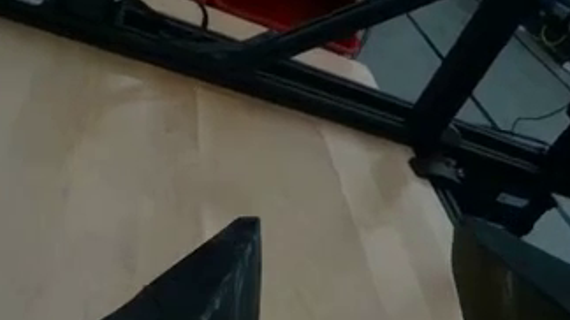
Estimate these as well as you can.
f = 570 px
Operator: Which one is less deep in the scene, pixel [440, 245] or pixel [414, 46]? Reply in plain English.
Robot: Pixel [440, 245].
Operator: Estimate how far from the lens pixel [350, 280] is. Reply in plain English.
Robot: Close to 40.5 centimetres.
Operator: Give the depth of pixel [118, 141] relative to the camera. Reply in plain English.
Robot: 41.5 centimetres from the camera.
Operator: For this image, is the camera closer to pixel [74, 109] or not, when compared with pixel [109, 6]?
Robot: Yes.
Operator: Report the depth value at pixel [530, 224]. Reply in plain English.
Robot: The depth is 71.2 centimetres.
